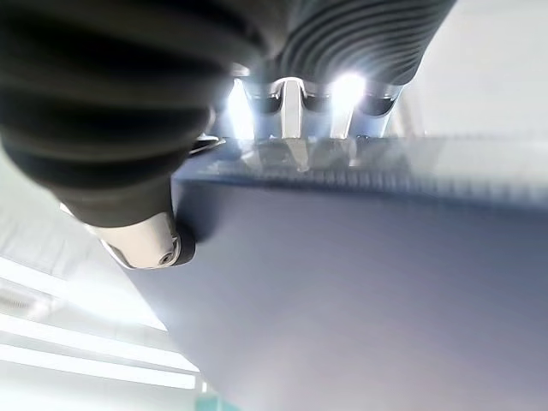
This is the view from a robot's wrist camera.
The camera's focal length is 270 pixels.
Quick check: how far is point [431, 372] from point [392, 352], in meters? Roughly 0.018 metres.
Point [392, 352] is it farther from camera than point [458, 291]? Yes.
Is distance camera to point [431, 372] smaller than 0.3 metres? Yes.
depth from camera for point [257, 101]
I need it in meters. Roughly 0.109 metres.
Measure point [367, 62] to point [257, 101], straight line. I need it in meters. Roughly 0.042 metres.
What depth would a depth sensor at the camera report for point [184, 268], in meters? Roughly 0.137 metres.
